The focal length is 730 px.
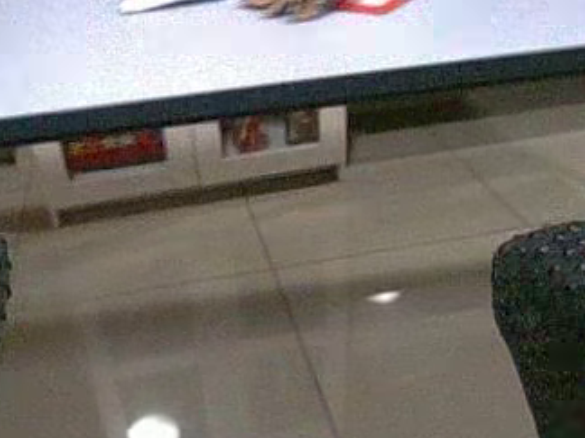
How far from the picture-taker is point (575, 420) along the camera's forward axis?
3.51 inches

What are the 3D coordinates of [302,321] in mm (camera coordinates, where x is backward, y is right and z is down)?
(-1271, 15, 175)

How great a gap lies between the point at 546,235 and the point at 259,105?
15.29 inches

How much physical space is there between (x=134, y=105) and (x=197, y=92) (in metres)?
0.042

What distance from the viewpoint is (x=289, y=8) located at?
0.596 metres

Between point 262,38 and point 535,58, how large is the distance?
0.624 feet

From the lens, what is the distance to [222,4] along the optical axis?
63.2cm

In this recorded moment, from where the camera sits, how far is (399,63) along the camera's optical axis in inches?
19.03

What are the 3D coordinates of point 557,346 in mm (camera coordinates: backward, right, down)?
(-92, 31, 15)

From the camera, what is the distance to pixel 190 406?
1.121 meters

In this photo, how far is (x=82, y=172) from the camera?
152.5 centimetres

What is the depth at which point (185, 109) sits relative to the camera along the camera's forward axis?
47.0 centimetres

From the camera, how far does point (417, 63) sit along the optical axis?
18.94 inches

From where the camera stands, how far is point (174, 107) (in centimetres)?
46.8

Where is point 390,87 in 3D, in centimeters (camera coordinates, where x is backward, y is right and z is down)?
(-48.7, 6.4, -8.7)
